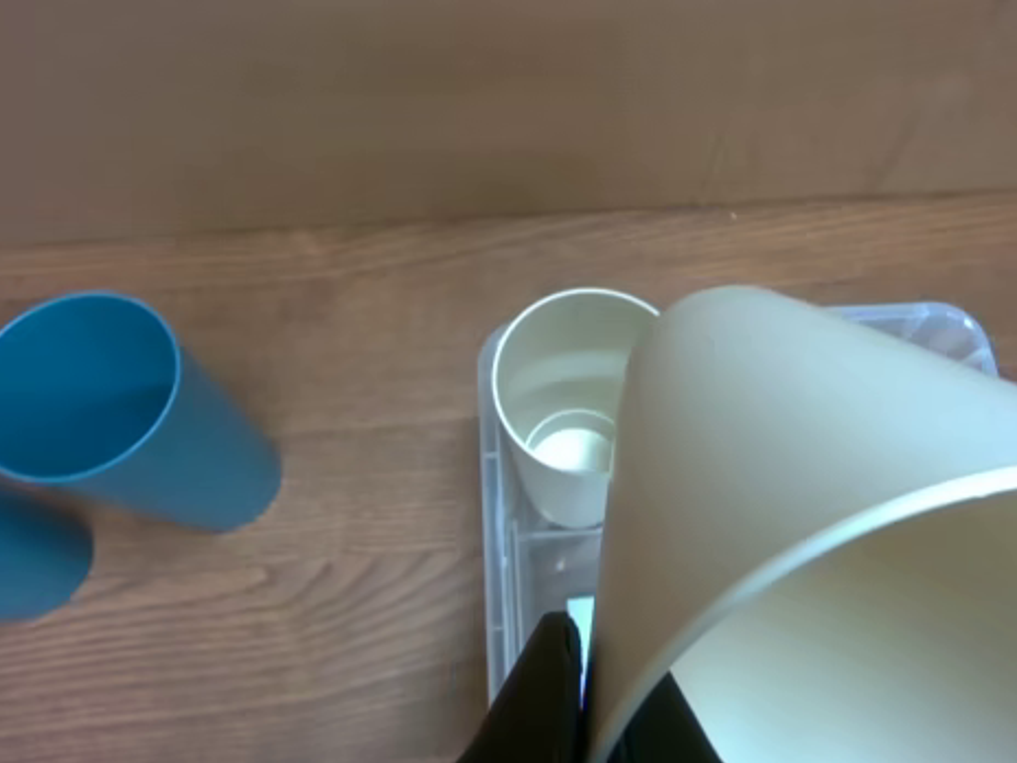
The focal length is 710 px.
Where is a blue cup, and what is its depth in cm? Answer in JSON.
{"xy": [101, 419], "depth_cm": 39.2}
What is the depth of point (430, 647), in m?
0.441
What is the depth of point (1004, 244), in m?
0.577
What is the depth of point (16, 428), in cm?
33.0
